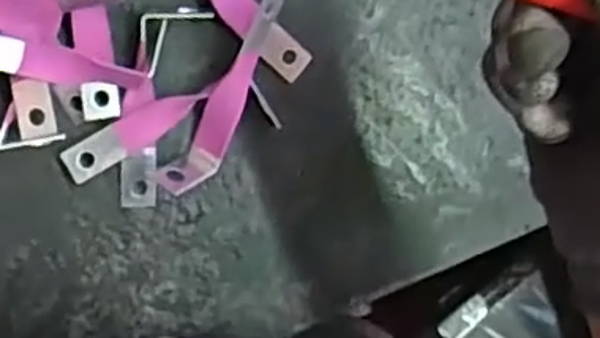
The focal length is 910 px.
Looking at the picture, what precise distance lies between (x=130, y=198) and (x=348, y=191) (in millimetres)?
119

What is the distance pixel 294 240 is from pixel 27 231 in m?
0.142

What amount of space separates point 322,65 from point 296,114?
0.030 m

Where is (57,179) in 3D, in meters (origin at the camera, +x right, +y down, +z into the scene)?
(-0.125, 0.005, 0.462)

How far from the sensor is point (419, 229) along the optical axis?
51.8 centimetres

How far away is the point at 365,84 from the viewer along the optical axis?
19.65 inches

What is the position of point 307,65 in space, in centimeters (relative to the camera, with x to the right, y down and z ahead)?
(0.3, -5.5, 48.6)

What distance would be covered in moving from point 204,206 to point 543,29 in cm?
24.8

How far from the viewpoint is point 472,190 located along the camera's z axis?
525 millimetres

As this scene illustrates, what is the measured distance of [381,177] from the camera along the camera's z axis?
510mm

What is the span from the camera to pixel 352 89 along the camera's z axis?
49.7cm

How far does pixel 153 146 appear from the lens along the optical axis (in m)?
0.470

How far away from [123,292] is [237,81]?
0.426 feet

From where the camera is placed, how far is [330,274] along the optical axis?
1.672 ft

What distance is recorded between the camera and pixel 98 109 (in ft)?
1.491

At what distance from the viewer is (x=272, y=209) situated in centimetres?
49.6

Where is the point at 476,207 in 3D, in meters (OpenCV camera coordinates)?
(0.098, 0.021, 0.527)

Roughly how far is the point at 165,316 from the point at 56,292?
0.196 feet
